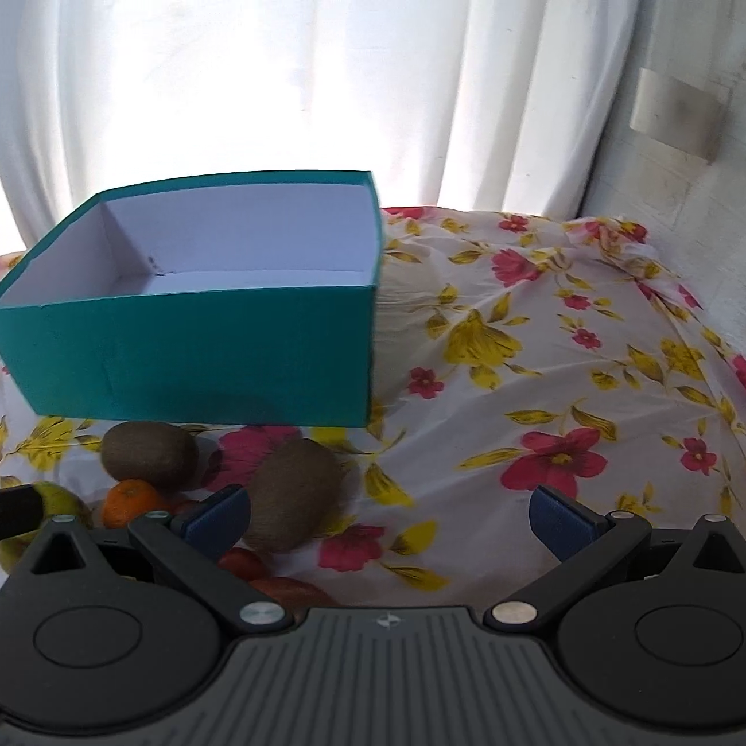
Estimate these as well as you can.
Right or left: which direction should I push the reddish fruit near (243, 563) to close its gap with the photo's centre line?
Right.

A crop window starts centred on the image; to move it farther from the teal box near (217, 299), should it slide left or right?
Right.

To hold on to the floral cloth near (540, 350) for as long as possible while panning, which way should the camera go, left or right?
Right.

